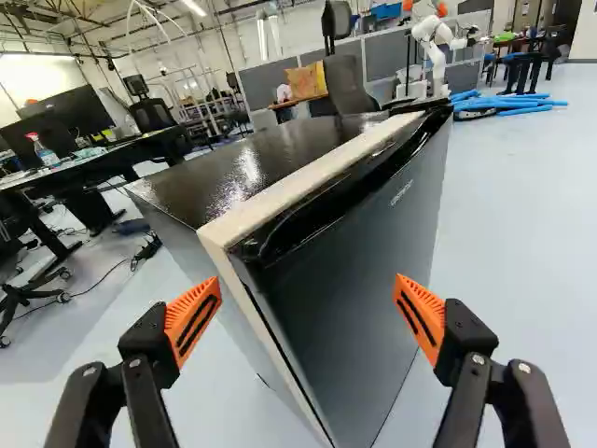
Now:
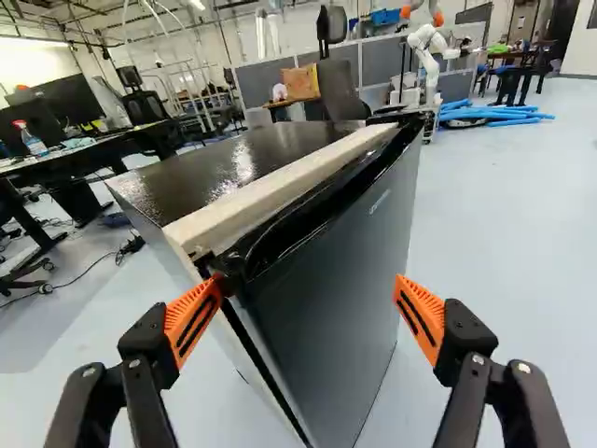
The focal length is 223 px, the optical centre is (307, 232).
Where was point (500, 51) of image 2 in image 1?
[506, 39]
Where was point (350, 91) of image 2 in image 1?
[356, 86]
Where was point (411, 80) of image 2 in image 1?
[417, 73]
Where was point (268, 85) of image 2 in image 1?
[271, 87]
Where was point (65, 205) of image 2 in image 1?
[79, 215]
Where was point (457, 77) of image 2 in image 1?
[464, 68]
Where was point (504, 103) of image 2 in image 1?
[513, 91]
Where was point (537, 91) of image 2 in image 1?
[547, 78]
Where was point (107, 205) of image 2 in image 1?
[120, 213]
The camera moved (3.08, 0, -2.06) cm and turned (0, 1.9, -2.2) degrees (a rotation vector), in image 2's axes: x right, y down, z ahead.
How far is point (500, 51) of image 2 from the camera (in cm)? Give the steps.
Same point in image 1: (506, 39)
Lens distortion: too large to triangulate
Estimated depth ≈ 453.5 cm
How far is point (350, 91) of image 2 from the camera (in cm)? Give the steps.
Same point in image 1: (356, 86)
Lens distortion: small
Without the rotation = (356, 86) rotated by (0, -1.9, 2.2) degrees = (354, 89)
Disparity in x = 354 − 350 = 4 px, too small to triangulate
Estimated depth ≈ 152.6 cm
